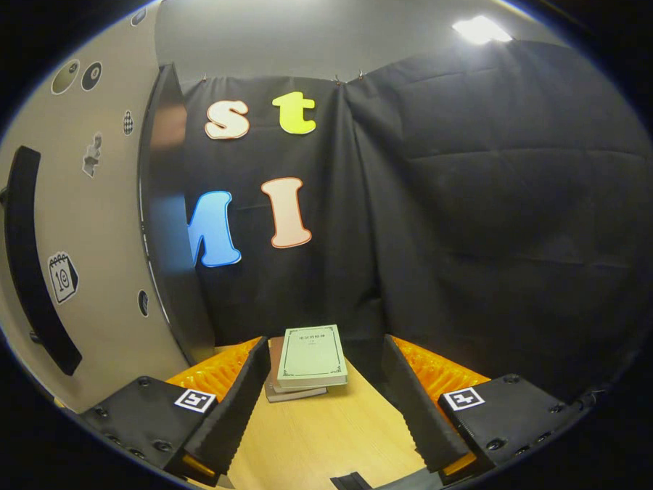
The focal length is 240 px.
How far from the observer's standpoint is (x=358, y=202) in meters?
0.889

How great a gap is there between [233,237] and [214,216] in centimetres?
10.9

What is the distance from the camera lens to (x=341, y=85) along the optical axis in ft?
3.024

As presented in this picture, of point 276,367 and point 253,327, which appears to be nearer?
point 276,367

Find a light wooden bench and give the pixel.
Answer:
(323, 435)

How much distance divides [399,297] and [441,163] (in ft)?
1.729

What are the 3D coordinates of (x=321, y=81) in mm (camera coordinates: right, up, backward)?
(-22, 946, -907)

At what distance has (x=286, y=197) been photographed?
33.73 inches

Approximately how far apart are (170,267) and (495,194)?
2.703 ft

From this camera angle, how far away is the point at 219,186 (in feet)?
2.517

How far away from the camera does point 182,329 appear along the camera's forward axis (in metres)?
0.335

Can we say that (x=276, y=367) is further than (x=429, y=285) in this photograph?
No

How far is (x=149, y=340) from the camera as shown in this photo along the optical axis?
23.0 cm

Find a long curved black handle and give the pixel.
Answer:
[33, 260]

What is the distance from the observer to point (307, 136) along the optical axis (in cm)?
88.6

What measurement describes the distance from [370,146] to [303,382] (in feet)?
3.008

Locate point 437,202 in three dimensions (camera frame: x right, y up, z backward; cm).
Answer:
(34.4, 15.0, -65.1)

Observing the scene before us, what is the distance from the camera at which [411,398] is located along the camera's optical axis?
0.081m

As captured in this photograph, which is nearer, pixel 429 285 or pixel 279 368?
pixel 279 368
